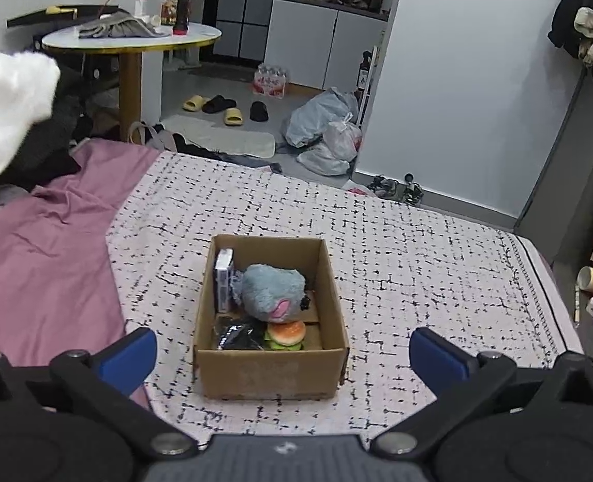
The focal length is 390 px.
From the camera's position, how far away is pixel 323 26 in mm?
2401

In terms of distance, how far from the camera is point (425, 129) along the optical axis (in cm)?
159.2

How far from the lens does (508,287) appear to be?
0.665m

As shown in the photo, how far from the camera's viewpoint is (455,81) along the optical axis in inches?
56.51

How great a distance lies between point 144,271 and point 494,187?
1.675 m

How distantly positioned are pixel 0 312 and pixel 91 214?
0.901 feet

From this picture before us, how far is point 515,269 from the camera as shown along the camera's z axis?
71.1 centimetres

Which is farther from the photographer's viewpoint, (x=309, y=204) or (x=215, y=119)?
(x=215, y=119)

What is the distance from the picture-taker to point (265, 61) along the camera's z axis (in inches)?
103.62

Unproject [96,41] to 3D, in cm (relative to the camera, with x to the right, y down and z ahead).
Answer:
(-50.3, -50.6, 78.5)

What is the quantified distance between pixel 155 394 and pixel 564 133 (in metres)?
1.834

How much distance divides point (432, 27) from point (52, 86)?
1.377 metres

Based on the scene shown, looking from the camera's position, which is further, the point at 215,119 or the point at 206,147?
the point at 215,119

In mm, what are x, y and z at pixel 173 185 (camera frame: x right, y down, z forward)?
(-246, -111, 742)

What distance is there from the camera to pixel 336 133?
1.730 metres

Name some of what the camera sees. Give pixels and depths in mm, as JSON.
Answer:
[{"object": "small carton", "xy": [224, 279], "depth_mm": 473}, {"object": "burger toy", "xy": [286, 335], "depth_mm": 448}, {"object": "grey-blue plush", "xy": [272, 290], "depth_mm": 430}]

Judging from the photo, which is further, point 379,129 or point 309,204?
point 379,129

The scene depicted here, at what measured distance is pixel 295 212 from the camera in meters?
0.744
